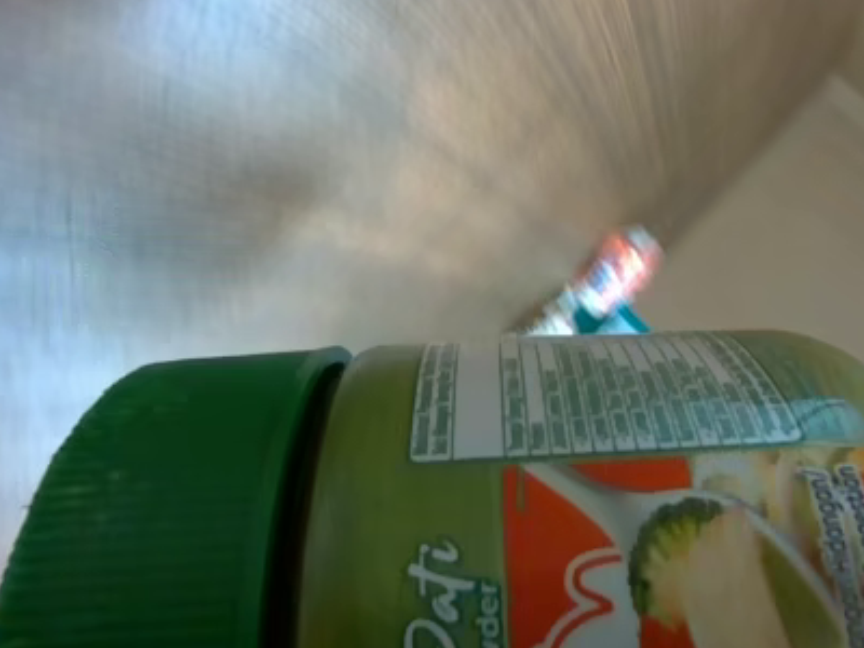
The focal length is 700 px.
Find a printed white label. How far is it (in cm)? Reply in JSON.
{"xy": [525, 398], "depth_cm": 7.5}
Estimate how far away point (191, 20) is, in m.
0.146
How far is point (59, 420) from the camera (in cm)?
20.5
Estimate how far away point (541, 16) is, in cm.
24.6
